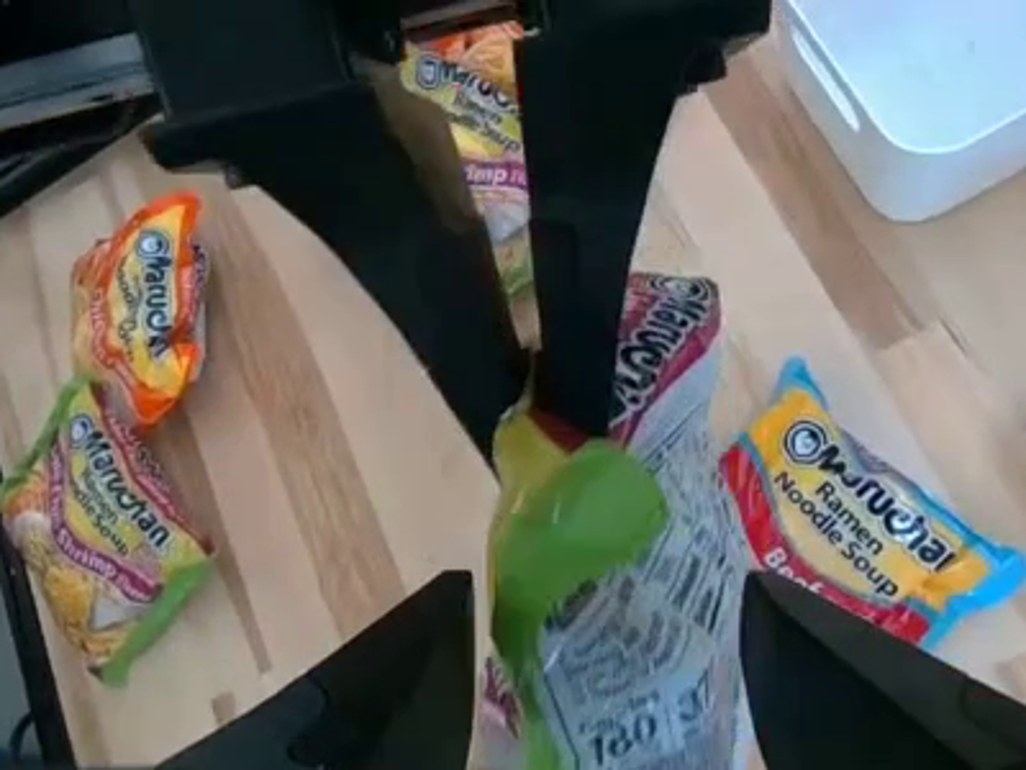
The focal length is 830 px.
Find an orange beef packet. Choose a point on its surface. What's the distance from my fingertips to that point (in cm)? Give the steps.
Where the fingertips would meet: at (612, 608), depth ~ 10.9 cm
Orange beef packet: at (144, 268), depth ~ 47.3 cm
Forward = object depth - fingertip depth = 47.3 - 10.9 = 36.4 cm
Right of the fingertips ~ -23.4 cm
Down from the fingertips ~ -13.3 cm
Distance = sqrt(forward**2 + right**2 + down**2) = sqrt(36.4**2 + (-23.4)**2 + (-13.3)**2) = 45.3 cm
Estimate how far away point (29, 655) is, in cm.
50.4
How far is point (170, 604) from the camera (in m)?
0.458
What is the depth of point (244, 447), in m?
0.489
